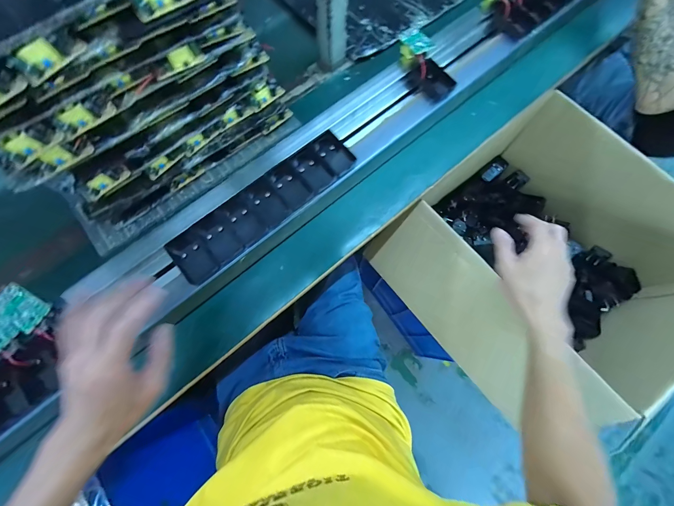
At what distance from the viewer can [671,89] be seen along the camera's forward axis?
518mm

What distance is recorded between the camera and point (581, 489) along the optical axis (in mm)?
292

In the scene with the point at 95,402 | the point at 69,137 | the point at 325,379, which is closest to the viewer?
the point at 95,402

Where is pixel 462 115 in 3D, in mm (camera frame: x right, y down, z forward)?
(243, -265, 546)

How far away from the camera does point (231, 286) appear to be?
45.4cm

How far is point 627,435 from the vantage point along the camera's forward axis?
99.6cm

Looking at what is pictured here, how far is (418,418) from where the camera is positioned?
102.8 cm

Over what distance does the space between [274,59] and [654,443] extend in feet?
5.844

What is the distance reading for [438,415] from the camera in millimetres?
1016

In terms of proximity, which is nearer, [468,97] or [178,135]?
[178,135]

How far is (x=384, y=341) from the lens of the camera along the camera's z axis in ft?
3.613

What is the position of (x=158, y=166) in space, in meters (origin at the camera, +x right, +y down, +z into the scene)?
(-0.280, -0.136, 0.444)

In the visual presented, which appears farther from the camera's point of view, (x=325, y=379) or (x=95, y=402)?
(x=325, y=379)

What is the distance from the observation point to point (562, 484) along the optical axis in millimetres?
307

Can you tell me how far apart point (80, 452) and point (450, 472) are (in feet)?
3.380

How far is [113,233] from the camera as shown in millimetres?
461

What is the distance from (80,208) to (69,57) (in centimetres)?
22.7

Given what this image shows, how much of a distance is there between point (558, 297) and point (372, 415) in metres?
0.318

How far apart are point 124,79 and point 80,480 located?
438mm

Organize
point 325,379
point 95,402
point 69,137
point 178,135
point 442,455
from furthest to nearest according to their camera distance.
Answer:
point 442,455, point 325,379, point 178,135, point 69,137, point 95,402

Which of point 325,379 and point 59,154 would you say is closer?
point 59,154

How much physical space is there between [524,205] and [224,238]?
76.3 cm

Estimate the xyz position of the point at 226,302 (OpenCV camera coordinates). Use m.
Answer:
(-0.177, 0.079, 0.456)
